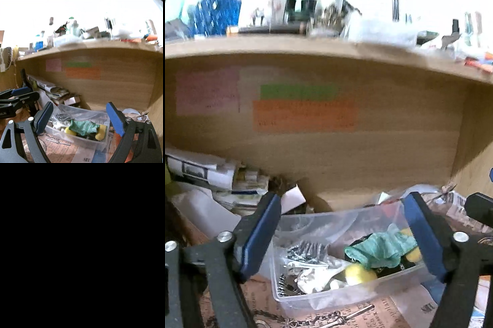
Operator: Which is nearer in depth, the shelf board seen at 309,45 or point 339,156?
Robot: the shelf board seen at 309,45
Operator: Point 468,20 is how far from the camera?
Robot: about 31.5 cm
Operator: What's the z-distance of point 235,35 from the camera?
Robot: about 14.2 cm
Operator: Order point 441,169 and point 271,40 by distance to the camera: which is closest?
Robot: point 271,40
